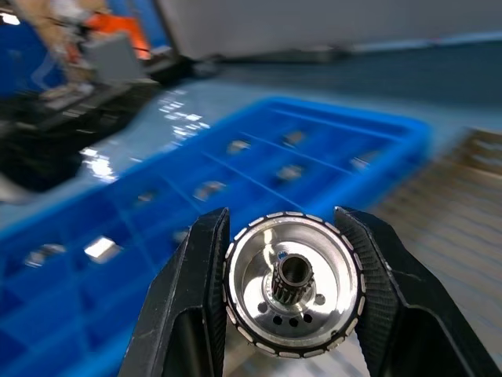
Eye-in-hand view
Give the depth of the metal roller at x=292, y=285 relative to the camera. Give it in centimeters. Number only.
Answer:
7.1
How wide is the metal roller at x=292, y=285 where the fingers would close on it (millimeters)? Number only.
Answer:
34
